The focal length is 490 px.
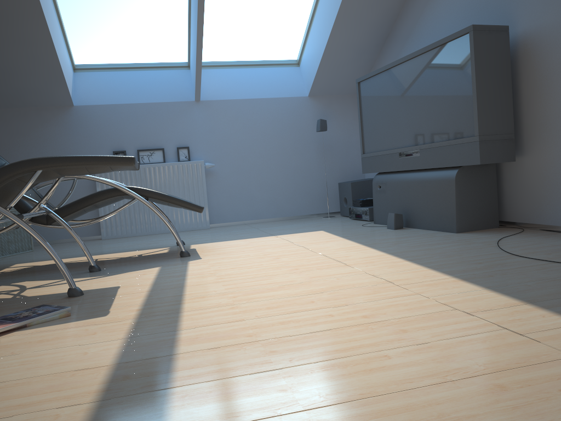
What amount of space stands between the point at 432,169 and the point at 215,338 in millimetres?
2842

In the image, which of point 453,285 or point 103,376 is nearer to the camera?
point 103,376

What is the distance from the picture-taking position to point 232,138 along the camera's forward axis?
581 cm

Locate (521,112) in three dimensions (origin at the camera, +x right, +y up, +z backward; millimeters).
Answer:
(1734, 704, -3498)

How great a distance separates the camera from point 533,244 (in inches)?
113

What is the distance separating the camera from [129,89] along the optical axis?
18.4 feet

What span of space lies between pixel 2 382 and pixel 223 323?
70 centimetres

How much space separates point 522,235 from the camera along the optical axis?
322 centimetres

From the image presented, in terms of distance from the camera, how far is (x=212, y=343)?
154cm

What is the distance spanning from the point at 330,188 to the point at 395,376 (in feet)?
16.4

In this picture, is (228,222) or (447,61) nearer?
(447,61)

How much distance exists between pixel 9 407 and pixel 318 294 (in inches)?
47.8

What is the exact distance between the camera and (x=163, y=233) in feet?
18.1

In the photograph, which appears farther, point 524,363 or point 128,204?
point 128,204

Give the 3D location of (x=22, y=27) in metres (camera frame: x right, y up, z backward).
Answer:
(-2.29, 1.62, -4.32)

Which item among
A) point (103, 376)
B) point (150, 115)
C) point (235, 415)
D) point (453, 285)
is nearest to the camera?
point (235, 415)

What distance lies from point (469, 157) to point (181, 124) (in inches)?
134

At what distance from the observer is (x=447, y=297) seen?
1855 millimetres

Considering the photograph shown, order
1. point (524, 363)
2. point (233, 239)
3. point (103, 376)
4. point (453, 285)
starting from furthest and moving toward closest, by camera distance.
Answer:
point (233, 239) → point (453, 285) → point (103, 376) → point (524, 363)

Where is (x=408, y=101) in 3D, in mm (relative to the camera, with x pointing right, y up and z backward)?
(1084, 918, -4101)

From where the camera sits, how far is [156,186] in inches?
217

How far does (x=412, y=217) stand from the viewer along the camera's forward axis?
13.5 ft

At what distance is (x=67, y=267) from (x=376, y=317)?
2.61 metres
